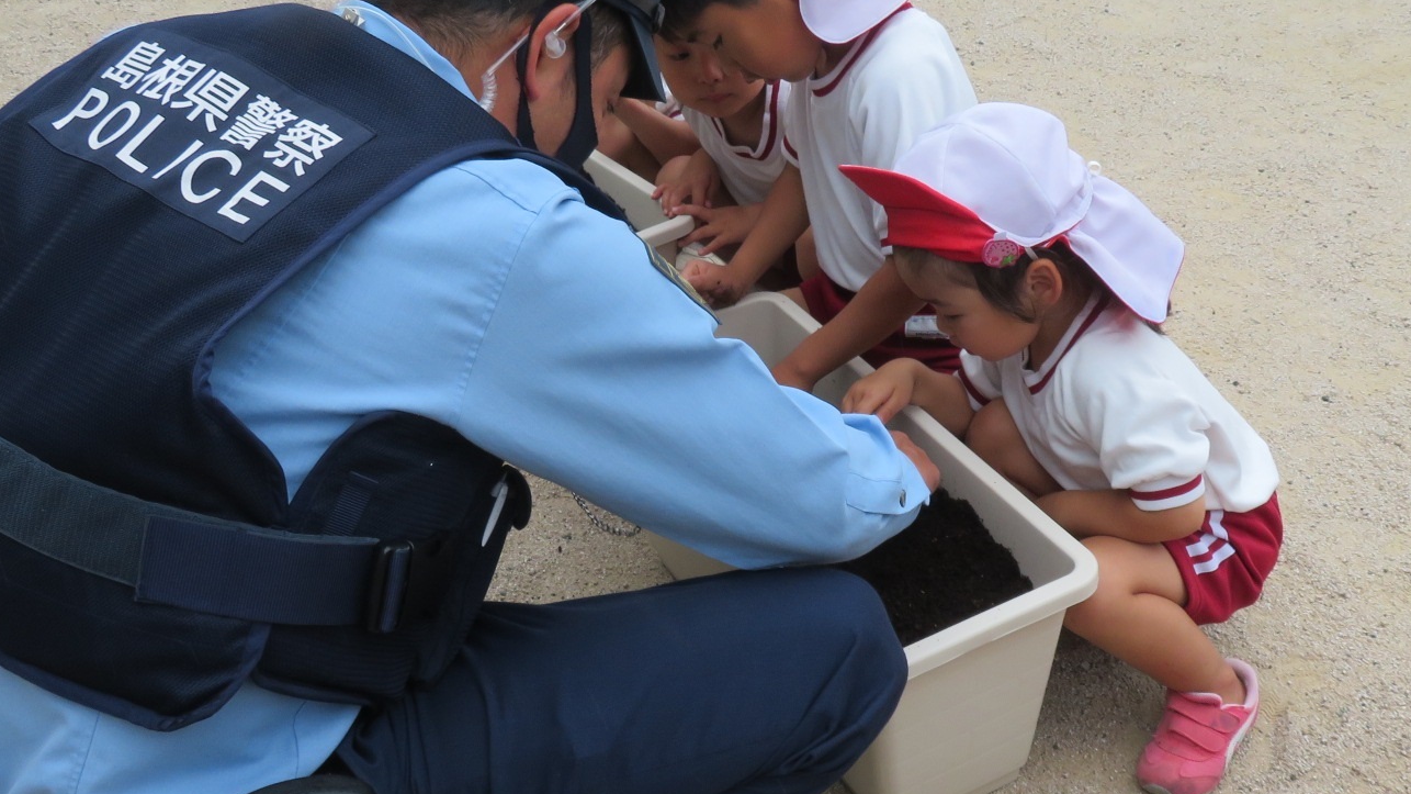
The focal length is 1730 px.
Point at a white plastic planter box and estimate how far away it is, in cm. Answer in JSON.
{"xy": [956, 661], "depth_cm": 146.0}
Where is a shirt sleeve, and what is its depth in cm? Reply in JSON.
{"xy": [670, 411], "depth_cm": 120.5}
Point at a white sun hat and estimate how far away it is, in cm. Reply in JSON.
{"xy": [1023, 202], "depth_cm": 145.3}
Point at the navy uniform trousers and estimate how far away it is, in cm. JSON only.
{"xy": [596, 758], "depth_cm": 128.0}
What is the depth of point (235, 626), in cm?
110.7
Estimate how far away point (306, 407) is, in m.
1.107
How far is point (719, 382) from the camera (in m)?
1.227
